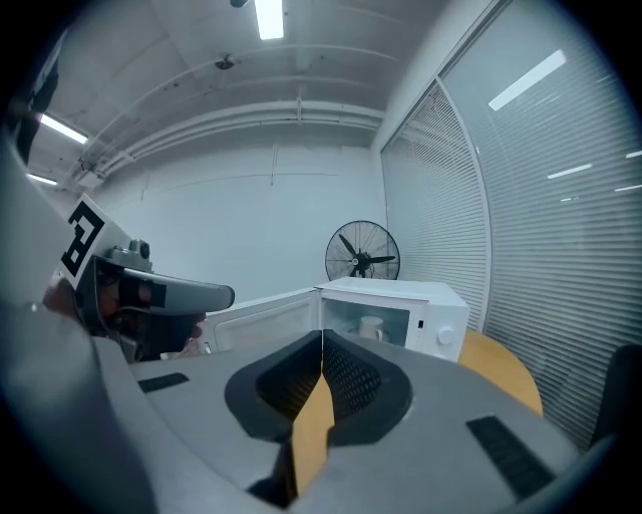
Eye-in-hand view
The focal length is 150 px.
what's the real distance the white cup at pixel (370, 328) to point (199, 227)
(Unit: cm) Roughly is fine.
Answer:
~227 cm.
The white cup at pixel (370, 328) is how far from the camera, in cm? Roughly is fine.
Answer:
~45 cm.
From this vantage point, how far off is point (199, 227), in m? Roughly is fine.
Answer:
~1.69 m.
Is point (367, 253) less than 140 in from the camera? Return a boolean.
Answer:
True
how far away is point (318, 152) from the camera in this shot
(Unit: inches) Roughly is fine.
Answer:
~71 in.
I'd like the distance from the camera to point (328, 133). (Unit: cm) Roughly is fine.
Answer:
~183 cm.
